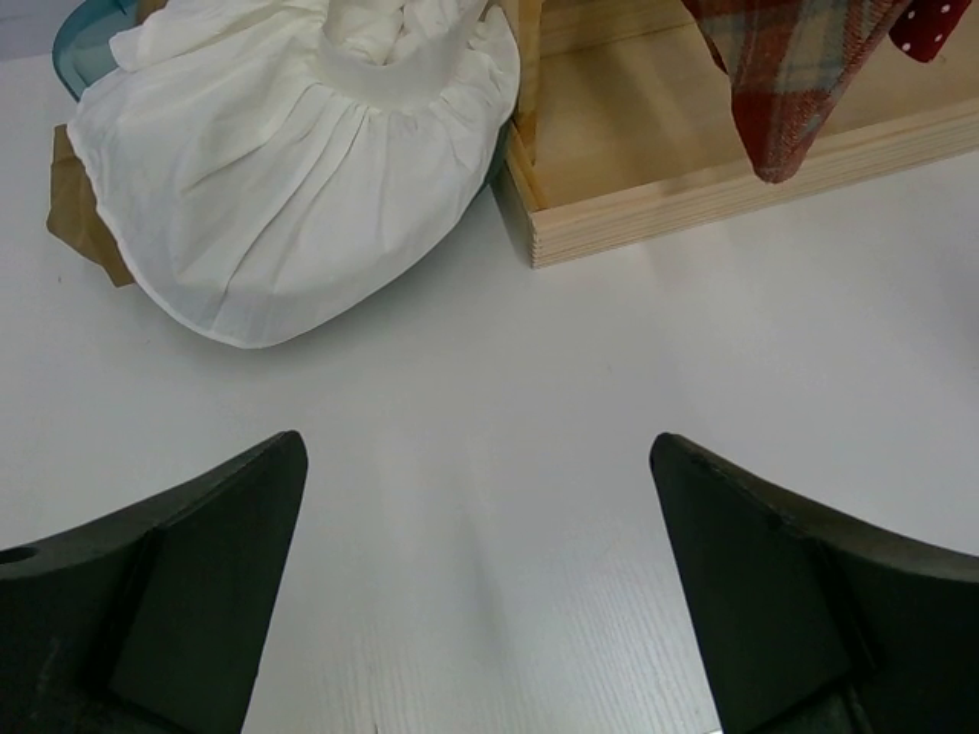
Rotating the image by a full turn, which half holds the plaid garment seen at (790, 54), left or right?
=> right
If the plaid garment seen at (790, 54) were slid straight up to the top edge of the photo, would it still be in the left half?
=> no
